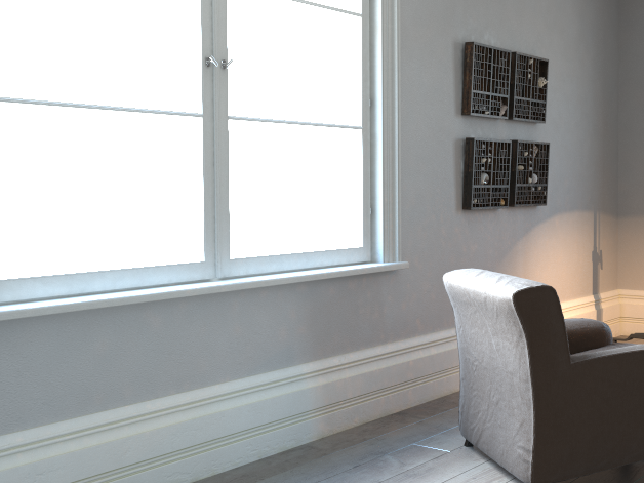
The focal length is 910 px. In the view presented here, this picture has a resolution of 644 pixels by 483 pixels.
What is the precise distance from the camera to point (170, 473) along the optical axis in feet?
11.4

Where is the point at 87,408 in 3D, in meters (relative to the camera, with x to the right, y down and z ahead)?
(-0.84, 0.60, 3.21)

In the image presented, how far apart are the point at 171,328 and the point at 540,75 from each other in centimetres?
351

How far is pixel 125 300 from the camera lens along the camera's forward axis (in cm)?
325

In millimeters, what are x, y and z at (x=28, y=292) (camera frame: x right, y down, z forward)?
(-999, 175, 3040)

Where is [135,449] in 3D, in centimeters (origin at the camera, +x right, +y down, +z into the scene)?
(-69, 77, 334)

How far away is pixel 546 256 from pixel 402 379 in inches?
75.5

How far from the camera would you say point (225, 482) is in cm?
358

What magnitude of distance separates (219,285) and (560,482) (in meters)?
1.54

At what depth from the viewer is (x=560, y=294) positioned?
6423 mm

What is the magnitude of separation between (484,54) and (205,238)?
94.1 inches

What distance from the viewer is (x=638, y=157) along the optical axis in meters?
7.13

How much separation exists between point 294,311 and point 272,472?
0.75 m

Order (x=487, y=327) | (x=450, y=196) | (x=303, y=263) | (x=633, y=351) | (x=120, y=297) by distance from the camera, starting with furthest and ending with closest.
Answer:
(x=450, y=196), (x=303, y=263), (x=487, y=327), (x=633, y=351), (x=120, y=297)

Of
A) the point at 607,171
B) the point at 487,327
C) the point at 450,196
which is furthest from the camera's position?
the point at 607,171

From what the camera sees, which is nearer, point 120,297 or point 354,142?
point 120,297

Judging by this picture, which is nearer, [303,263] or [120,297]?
[120,297]

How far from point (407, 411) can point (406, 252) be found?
2.71 ft

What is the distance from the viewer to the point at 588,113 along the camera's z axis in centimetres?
673

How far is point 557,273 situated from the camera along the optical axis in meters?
6.37

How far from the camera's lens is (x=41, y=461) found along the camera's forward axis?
3009mm

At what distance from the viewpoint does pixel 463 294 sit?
3871 millimetres

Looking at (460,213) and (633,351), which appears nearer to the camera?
(633,351)
